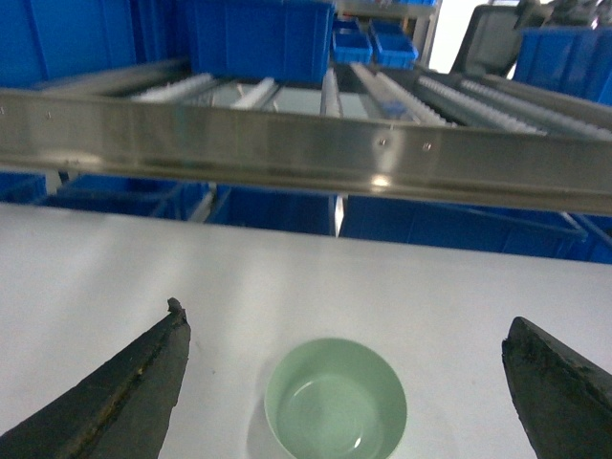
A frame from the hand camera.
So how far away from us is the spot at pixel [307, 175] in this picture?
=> 19.8 in.
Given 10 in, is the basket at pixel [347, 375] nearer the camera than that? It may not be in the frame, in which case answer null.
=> null
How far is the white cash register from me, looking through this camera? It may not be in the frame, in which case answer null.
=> null
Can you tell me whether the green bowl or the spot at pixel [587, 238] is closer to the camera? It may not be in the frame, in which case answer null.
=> The green bowl.
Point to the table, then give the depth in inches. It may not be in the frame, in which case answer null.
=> [115, 269], 19.0 in
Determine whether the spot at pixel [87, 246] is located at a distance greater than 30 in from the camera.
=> No.
